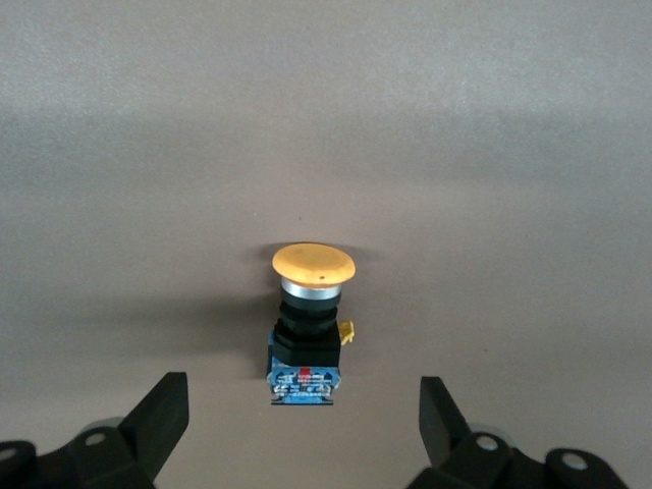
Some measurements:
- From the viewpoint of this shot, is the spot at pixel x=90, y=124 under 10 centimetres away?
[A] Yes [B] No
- B
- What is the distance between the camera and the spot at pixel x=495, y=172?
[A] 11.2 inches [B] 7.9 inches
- B
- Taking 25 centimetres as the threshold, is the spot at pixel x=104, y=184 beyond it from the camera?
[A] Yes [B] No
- B
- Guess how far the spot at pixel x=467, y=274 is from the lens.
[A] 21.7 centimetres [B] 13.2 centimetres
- A
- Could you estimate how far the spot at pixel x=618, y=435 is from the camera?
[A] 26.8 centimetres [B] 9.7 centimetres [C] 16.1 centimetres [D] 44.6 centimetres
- A
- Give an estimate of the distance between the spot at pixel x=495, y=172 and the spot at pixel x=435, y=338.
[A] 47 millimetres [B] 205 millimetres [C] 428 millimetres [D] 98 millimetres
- D
